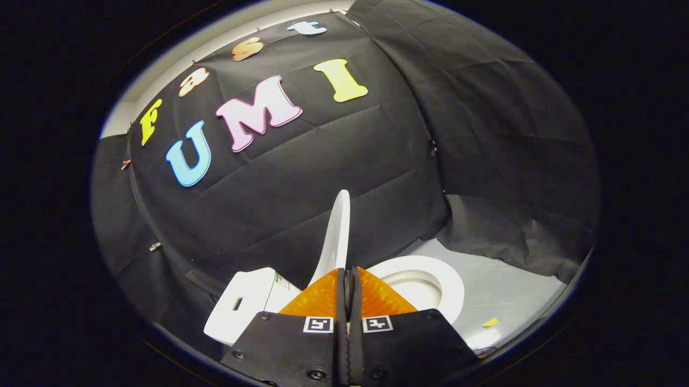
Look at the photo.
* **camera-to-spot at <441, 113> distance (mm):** 647
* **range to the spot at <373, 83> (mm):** 619
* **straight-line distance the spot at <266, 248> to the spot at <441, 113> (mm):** 1090
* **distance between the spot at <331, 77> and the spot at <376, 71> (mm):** 224
